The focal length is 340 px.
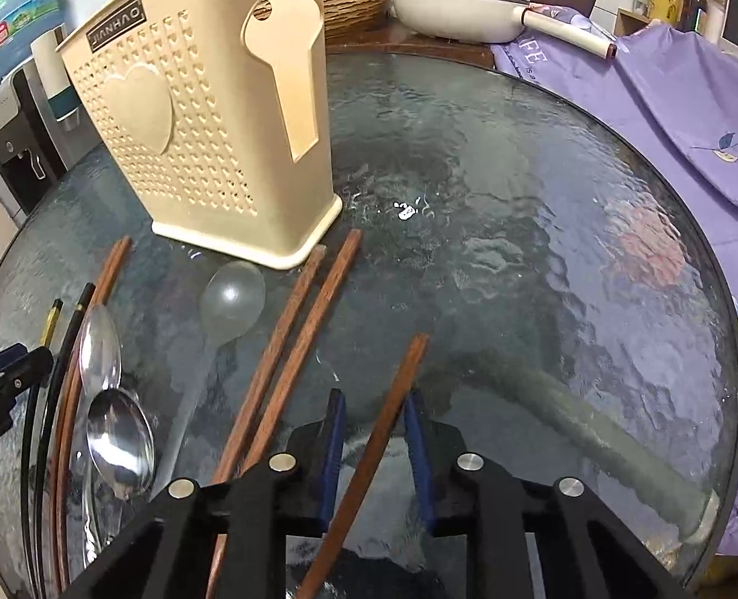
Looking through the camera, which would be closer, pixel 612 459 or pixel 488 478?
pixel 488 478

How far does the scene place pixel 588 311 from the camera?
0.151m

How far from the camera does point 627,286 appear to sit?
159 mm

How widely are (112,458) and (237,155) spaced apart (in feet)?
0.453

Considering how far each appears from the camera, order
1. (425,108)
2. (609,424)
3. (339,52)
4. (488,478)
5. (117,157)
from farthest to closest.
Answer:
(339,52) > (425,108) > (117,157) > (609,424) > (488,478)

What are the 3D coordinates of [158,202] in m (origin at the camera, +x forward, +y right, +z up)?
(0.177, -0.133, 0.063)

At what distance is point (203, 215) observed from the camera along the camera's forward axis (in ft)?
0.553

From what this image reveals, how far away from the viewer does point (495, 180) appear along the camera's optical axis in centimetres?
21.7

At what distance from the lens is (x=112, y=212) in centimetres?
23.6

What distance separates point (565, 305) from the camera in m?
0.154

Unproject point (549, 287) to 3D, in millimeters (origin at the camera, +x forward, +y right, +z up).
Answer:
(161, 96, 7)

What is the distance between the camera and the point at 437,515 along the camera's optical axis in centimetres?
6.3

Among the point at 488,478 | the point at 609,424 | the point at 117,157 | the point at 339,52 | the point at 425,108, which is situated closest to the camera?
the point at 488,478

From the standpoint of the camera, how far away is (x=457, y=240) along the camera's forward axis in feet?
0.601

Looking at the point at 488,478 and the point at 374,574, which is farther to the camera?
the point at 374,574

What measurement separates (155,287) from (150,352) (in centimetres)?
4.6

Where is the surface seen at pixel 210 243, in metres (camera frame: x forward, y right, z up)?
(0.186, -0.095, 0.034)

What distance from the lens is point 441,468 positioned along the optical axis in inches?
3.02

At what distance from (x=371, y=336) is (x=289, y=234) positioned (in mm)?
66

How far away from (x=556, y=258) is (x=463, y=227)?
5.8 centimetres

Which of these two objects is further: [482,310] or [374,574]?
[482,310]

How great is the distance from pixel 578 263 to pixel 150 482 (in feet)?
0.816

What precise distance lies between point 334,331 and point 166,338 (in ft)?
0.301
